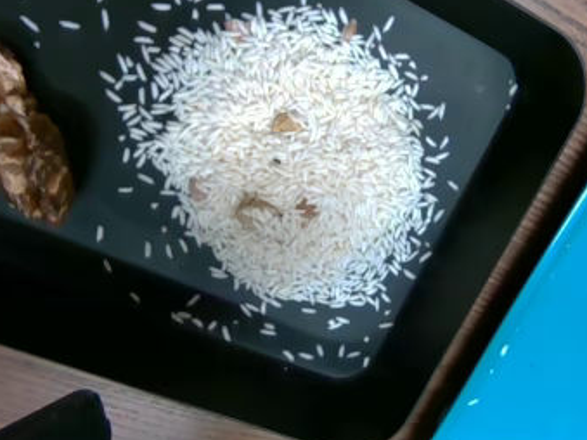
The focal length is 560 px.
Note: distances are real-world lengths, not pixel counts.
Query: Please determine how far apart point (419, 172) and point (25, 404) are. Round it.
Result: Approximately 20 centimeters.
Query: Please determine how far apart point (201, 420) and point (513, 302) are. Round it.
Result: Approximately 15 centimeters.
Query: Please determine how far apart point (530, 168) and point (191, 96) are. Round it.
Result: Approximately 13 centimeters.
